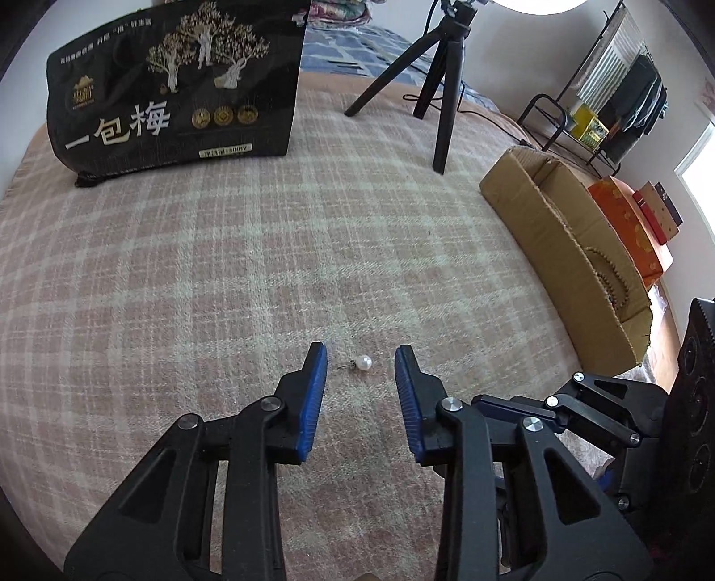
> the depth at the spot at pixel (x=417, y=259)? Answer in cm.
About 20.3 cm
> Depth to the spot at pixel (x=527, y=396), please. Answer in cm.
About 17.1 cm
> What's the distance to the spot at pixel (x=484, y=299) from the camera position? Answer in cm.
About 20.2 cm
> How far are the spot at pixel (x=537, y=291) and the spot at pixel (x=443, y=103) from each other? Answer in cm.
About 21.6 cm
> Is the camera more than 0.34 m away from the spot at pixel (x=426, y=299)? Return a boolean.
False
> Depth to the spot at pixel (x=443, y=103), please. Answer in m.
About 0.239 m
